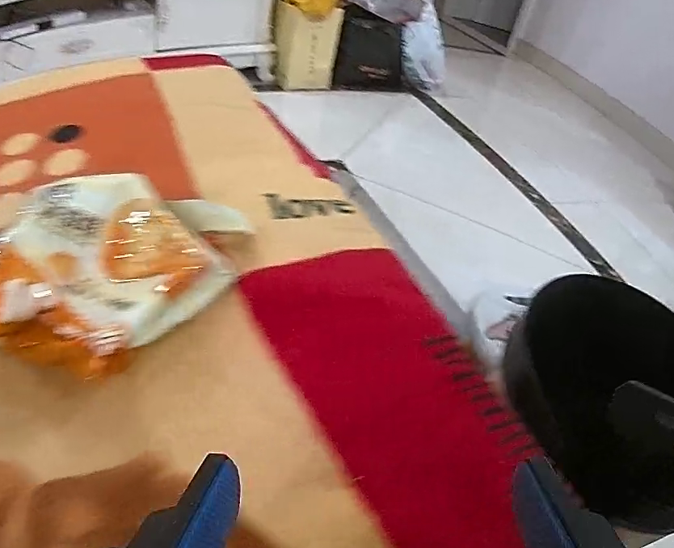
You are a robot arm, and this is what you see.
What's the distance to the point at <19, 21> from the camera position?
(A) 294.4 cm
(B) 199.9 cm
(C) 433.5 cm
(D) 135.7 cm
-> (D) 135.7 cm
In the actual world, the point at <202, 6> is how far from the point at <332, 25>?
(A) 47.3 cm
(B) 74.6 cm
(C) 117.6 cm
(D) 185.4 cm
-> (A) 47.3 cm
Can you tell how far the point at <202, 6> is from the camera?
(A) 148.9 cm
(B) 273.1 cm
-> (A) 148.9 cm
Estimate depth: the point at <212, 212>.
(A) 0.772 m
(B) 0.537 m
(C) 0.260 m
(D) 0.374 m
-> (C) 0.260 m
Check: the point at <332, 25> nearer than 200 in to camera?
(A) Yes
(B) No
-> (A) Yes
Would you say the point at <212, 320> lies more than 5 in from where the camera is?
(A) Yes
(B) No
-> (A) Yes
